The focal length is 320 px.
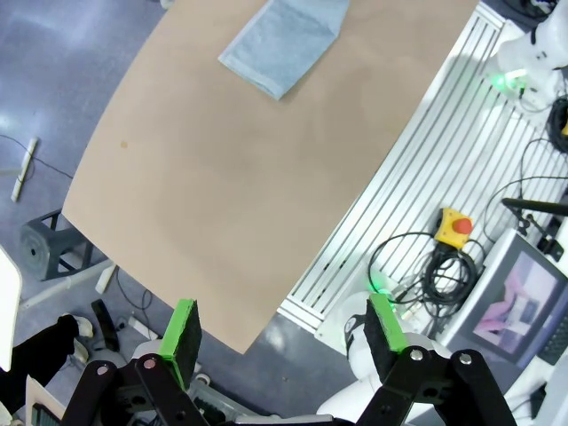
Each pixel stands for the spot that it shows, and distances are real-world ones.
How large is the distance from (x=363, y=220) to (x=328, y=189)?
0.18 metres

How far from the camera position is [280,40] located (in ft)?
1.96

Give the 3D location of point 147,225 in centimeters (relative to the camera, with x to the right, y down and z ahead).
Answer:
(-30.6, 1.6, 68.5)

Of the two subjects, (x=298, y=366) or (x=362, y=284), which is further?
(x=298, y=366)

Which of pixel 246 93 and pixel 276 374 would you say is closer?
pixel 246 93

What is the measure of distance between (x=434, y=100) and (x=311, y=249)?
482 millimetres

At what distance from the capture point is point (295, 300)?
0.82 metres

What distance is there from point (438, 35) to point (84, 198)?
0.91 meters

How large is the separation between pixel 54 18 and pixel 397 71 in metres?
2.37

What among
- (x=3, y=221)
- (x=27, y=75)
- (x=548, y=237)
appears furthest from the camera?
(x=3, y=221)

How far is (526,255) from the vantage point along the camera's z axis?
0.67m

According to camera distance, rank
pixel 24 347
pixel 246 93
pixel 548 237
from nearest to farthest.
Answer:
1. pixel 246 93
2. pixel 548 237
3. pixel 24 347

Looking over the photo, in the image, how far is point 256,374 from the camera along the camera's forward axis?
1701mm

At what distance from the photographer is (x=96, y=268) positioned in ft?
4.86

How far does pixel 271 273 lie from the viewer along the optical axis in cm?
66.7

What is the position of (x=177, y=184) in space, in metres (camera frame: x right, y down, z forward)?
(-0.226, -0.075, 0.664)

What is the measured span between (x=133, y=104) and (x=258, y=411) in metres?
1.82

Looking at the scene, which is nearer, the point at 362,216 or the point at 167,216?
the point at 167,216

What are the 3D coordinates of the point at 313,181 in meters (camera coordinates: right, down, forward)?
(0.060, -0.074, 0.632)

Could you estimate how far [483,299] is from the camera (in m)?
0.70

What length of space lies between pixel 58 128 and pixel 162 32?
1.53 m

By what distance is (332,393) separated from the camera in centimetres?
167.2

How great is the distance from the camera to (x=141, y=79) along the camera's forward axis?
643 millimetres
